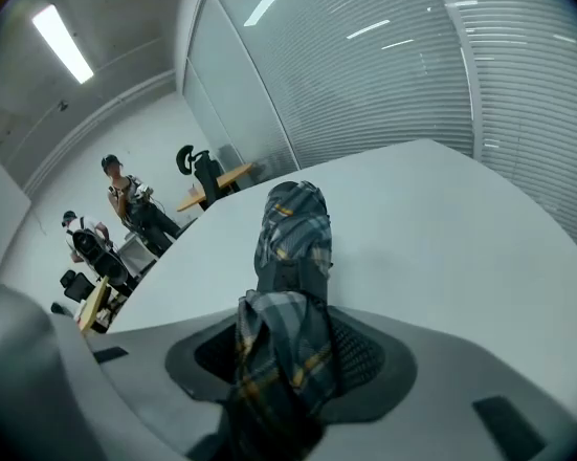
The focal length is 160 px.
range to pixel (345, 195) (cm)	32.2
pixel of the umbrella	(293, 245)
